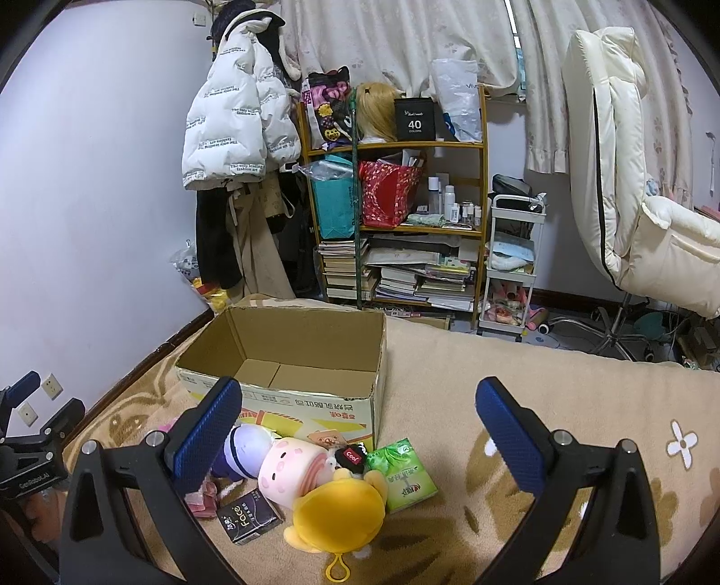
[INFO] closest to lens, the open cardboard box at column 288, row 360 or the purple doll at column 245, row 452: purple doll
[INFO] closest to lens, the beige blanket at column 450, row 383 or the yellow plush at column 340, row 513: yellow plush
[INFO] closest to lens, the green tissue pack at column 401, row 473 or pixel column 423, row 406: green tissue pack at column 401, row 473
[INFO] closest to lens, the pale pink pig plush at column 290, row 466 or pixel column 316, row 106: pale pink pig plush at column 290, row 466
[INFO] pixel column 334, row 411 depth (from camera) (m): 0.25
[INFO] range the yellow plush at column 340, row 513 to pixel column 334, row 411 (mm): 102
